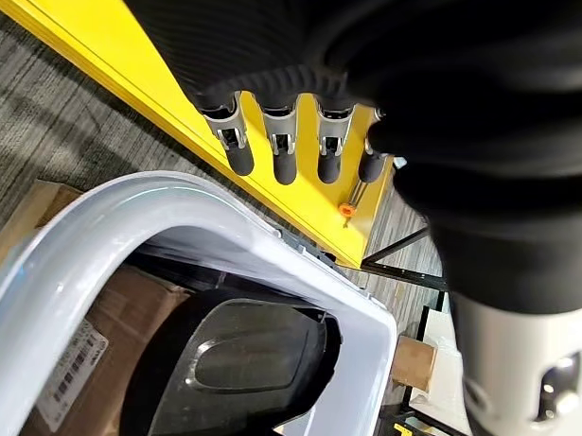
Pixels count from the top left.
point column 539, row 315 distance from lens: 58 mm
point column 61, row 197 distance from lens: 337 mm
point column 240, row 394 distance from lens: 257 mm
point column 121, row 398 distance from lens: 185 mm
